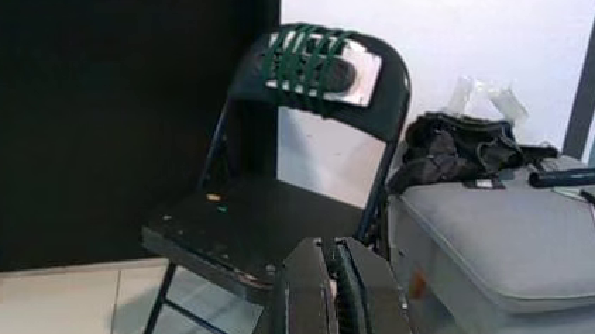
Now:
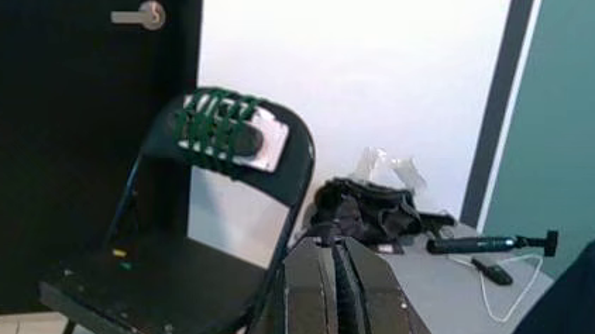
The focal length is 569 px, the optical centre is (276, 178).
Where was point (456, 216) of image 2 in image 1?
[558, 147]
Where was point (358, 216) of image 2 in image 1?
[454, 151]
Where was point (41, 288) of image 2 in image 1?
[143, 233]
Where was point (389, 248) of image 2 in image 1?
[488, 183]
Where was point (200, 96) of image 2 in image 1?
[286, 33]
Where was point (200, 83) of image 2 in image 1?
[284, 20]
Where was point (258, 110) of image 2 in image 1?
[348, 43]
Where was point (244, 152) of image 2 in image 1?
[336, 88]
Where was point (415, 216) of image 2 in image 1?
[515, 148]
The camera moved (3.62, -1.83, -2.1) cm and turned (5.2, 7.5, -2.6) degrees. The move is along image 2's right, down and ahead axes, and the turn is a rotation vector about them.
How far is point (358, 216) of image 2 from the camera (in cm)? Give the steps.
In image 1: (454, 151)
Lens distortion: small
Without the rotation = (454, 151) rotated by (-5.2, -7.5, 2.6) degrees = (375, 209)
Shift in x = 375 - 358 = 17 px
Pixels from centre = 375 - 276 = 99 px
Depth = (focal length * move right - pixels from centre * move ahead) / shift = (569 * 3.62 - 99 * (-2.1)) / 17 = (2059.78 - (-207.9)) / 17 = 2267.68 / 17 = 133.4 cm
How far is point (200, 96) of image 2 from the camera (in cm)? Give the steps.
In image 1: (286, 33)
Lens distortion: small
Without the rotation = (286, 33) rotated by (-5.2, -7.5, 2.6) degrees = (217, 85)
Shift in x = 217 - 200 = 17 px
Pixels from centre = 217 - 276 = -59 px
Depth = (focal length * move right - pixels from centre * move ahead) / shift = (569 * 3.62 - (-59) * (-2.1)) / 17 = (2059.78 - 123.9) / 17 = 1935.88 / 17 = 113.9 cm
